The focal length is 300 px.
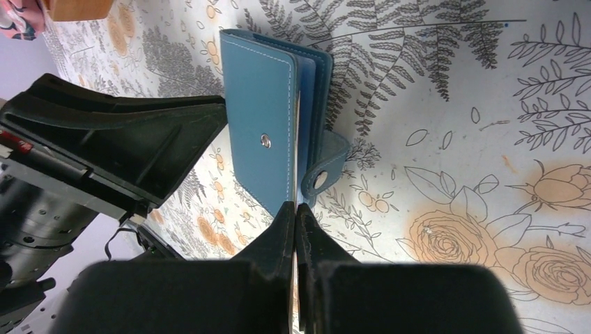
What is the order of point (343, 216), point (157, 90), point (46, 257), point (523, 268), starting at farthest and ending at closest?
point (157, 90), point (46, 257), point (343, 216), point (523, 268)

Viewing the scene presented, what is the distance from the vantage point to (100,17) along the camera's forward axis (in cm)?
30.7

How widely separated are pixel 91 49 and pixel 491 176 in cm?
47.2

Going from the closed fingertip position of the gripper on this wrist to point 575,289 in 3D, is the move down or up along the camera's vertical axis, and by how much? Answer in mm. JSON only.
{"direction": "down", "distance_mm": 28}

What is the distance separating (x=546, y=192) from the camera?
11.0 cm

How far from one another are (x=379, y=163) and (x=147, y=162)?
0.150 metres

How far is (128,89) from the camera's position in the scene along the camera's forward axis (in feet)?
1.172

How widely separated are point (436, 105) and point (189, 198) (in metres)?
0.309

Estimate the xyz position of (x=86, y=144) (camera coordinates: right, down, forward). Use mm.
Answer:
(-127, -16, 178)

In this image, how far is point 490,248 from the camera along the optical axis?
0.133m

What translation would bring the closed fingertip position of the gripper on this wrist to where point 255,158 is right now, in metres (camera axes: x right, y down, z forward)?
(-0.026, -0.025, 0.036)

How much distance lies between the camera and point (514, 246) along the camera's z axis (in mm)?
126

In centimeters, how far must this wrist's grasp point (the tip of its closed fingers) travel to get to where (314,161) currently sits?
2.5

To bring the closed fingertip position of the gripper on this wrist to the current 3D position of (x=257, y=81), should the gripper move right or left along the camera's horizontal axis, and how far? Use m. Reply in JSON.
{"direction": "left", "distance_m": 0.020}

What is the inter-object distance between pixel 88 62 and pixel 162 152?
13.02 inches

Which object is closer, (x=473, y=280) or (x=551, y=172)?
(x=473, y=280)

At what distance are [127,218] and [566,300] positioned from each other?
0.769ft

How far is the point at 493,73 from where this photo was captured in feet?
0.350

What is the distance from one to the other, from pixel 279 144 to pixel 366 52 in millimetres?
61

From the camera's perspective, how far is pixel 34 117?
0.157 metres

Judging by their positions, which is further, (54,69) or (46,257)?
(54,69)

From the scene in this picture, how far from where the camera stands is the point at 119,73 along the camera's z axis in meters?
0.355

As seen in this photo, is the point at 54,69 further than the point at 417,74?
Yes

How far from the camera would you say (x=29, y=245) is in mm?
201

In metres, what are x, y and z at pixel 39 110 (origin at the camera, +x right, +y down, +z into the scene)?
(-0.140, -0.032, 0.161)

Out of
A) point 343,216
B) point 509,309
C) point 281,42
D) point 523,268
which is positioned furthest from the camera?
point 343,216

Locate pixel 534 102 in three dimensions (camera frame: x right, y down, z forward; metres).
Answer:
(0.081, -0.023, 0.102)
